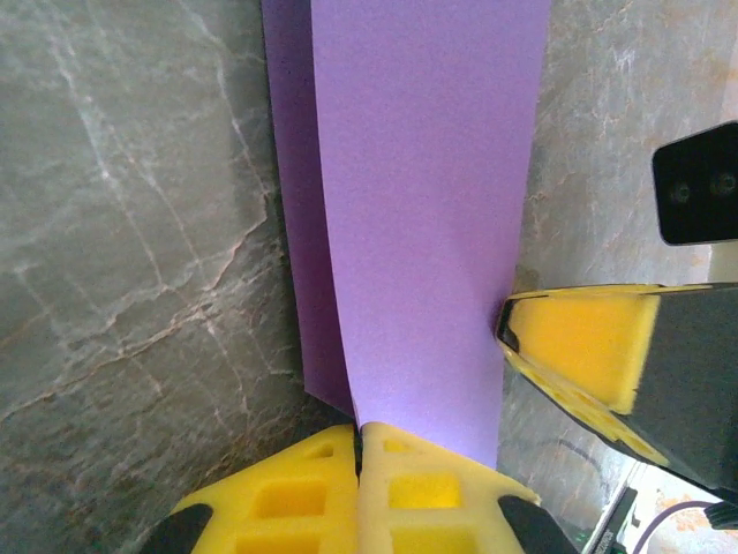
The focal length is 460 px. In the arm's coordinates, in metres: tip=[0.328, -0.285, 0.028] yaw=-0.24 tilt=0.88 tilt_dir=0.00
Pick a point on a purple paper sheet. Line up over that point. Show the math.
Purple paper sheet: at (288, 35)
Going straight down, the gripper lands at: (324, 422)
Gap right in the picture ~ -0.006 m
Gap up in the picture ~ 0.078 m
Picture right, in the arm's axes = (cos(yaw), sin(yaw)) = (cos(-0.24), sin(-0.24)) = (0.971, -0.238)
Picture up, in the arm's axes = (-sin(yaw), cos(yaw)) = (0.238, 0.971)
Move = gap right * picture right + gap up * picture up = -0.006 * (0.971, -0.238) + 0.078 * (0.238, 0.971) = (0.013, 0.077) m
New position = tip + move = (0.328, -0.285) + (0.013, 0.077) = (0.341, -0.208) m
Length of the move = sqrt(0.013**2 + 0.077**2) = 0.078 m
Lined up before moving (within 0.02 m)? 0.078 >= 0.02, so no
